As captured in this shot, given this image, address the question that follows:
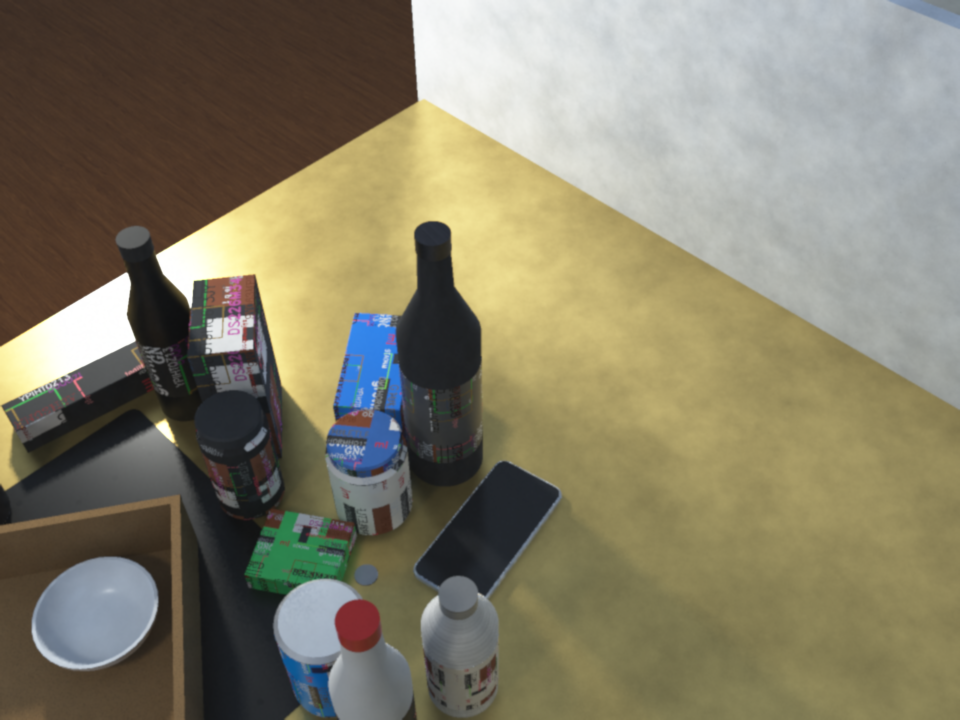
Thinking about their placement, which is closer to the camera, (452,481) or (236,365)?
(236,365)

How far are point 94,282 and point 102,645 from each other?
173.1cm

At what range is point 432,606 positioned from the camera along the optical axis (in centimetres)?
81.2

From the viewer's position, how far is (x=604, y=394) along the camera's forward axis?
1.111 metres

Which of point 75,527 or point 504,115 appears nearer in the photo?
point 75,527

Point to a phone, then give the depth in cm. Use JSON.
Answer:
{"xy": [490, 529], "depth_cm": 99.2}

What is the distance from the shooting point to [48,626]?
3.006 feet

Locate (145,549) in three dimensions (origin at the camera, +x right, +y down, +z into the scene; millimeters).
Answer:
(-314, 178, 979)

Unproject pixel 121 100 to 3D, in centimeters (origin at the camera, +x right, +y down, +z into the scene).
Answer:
(-102.5, -74.2, 297.9)

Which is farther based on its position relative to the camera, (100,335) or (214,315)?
(100,335)

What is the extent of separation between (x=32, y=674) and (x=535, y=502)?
0.475 meters

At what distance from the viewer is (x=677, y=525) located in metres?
1.003

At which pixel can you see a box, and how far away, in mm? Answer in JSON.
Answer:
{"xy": [299, 551], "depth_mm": 958}

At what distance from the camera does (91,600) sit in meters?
0.947

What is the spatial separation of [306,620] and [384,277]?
1.683ft

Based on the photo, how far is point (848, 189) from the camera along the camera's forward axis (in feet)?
3.406

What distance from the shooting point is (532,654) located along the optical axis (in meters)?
0.917

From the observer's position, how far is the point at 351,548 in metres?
0.984

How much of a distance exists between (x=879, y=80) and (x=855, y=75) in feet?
0.078
